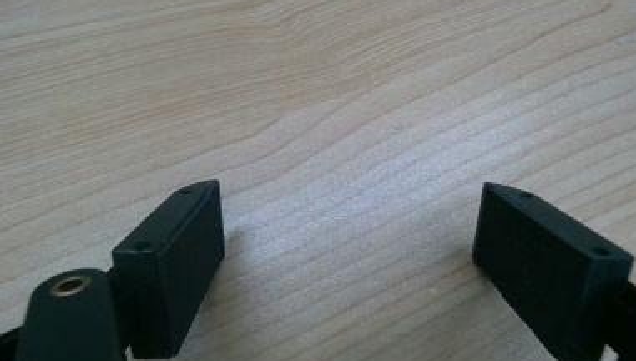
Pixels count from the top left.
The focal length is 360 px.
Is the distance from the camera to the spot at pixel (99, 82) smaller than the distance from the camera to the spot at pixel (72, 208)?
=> Nope
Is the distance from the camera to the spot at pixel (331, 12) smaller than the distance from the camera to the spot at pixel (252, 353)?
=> Nope
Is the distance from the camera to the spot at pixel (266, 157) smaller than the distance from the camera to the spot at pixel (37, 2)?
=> Yep
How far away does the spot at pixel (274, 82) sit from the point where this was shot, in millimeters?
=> About 144mm
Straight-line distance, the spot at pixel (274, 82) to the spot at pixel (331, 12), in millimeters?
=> About 47mm
